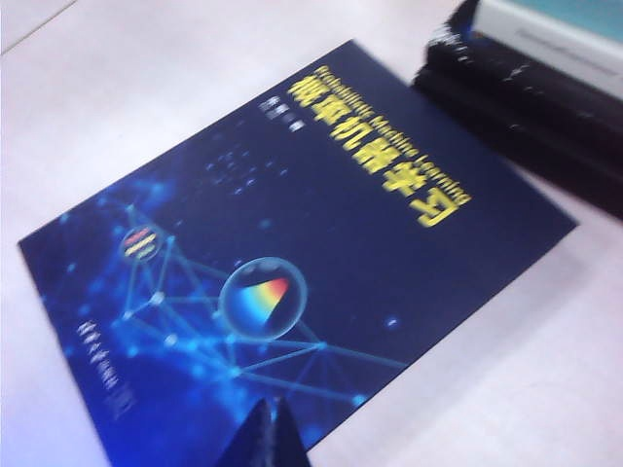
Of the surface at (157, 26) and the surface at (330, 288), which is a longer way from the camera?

the surface at (157, 26)

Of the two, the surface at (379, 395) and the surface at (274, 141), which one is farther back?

the surface at (274, 141)

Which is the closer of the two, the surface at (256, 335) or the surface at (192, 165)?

the surface at (256, 335)

